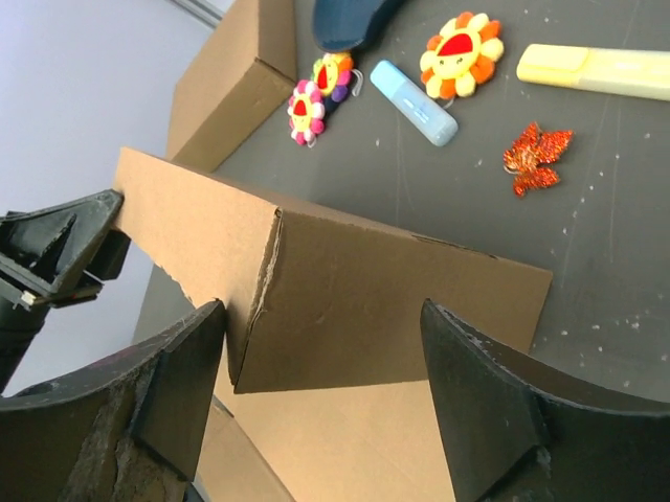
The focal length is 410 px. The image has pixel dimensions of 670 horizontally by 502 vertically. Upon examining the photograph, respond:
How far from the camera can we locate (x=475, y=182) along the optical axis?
0.289m

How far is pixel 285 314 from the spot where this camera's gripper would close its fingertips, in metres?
0.023

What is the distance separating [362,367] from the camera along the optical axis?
155mm

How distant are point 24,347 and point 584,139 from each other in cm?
43.1

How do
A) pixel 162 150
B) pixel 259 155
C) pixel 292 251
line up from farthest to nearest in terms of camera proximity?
pixel 162 150 > pixel 259 155 > pixel 292 251

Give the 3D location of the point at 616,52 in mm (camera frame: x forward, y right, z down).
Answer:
(226, 157, -113)

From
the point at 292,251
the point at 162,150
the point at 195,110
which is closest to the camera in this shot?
the point at 292,251

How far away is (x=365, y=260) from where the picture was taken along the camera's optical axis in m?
0.144

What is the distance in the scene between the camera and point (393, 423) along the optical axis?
0.951 feet

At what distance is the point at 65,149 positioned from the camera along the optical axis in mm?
690

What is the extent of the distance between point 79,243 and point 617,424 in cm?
32.7

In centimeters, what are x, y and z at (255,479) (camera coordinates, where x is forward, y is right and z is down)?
(38.3, -7.4, 21.2)

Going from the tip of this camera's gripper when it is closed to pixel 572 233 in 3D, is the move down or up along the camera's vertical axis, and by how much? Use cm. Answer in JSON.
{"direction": "up", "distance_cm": 3.2}

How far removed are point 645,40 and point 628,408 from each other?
0.257m

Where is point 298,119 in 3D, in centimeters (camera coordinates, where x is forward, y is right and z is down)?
(45.6, -4.0, -15.0)

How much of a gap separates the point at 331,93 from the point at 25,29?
0.562 metres

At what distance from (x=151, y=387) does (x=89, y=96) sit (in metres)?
0.790

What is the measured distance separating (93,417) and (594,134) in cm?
27.4

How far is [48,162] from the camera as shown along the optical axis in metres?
0.678

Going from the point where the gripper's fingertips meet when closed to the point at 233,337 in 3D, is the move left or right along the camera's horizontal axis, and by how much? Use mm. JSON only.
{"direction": "left", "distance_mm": 29}

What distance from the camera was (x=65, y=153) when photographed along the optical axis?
0.691 metres

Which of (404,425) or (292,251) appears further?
(404,425)

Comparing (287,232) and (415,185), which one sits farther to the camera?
(415,185)

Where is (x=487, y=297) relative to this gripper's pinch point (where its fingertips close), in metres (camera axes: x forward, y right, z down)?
(0.047, 0.077, 0.000)

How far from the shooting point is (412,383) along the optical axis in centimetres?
28.6

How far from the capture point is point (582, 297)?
0.221 metres

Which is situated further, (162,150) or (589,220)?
(162,150)
